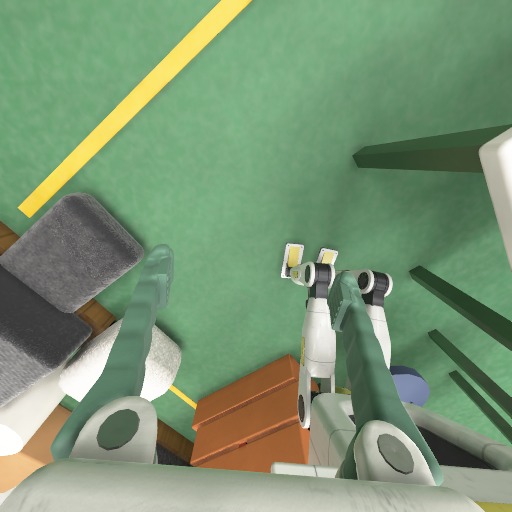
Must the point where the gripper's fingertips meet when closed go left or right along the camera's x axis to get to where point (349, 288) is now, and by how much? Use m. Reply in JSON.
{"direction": "right", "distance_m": 0.068}

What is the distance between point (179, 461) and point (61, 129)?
251.6 cm

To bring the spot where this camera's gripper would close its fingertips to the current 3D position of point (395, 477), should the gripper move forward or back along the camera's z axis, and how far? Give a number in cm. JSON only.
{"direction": "back", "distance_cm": 11.9}

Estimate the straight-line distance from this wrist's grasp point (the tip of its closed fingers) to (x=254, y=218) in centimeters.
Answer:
106.5

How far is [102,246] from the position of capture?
1083 mm

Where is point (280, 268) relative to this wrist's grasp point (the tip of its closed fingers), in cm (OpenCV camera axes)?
(15.2, 6.1, 116.4)

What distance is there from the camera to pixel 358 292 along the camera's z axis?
156 mm

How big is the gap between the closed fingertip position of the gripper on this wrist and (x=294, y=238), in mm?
1118

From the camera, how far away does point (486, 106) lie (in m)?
1.021

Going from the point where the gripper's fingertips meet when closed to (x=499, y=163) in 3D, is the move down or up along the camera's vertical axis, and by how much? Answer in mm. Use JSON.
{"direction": "up", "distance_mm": 195}

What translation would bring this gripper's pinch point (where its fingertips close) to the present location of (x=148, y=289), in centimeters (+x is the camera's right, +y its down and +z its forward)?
(-5.6, 0.2, -5.9)

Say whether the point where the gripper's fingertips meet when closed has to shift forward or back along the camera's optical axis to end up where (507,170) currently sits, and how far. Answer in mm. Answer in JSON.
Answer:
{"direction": "forward", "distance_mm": 246}

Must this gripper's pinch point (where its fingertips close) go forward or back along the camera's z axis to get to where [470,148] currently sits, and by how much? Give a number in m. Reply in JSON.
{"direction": "forward", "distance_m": 0.325}

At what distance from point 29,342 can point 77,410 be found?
1.478 meters

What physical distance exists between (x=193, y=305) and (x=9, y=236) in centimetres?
106.7

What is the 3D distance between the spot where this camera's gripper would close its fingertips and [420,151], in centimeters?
75.6

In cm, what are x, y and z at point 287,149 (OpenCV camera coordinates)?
(15.6, -52.8, 108.4)

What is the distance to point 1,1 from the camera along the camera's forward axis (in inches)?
34.16

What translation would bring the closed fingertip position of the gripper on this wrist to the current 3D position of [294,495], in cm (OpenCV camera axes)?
(0.9, 3.2, -13.3)

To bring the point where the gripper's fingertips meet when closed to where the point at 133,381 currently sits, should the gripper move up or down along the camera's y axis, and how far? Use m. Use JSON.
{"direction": "down", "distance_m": 0.026}
